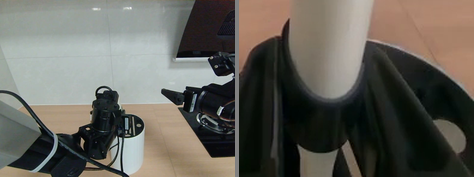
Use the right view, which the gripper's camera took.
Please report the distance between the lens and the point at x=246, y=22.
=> Depth: 45.4 cm.
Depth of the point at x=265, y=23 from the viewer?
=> 45.8 cm, roughly.
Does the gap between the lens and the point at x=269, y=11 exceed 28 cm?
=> Yes.
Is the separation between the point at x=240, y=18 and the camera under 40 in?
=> Yes.
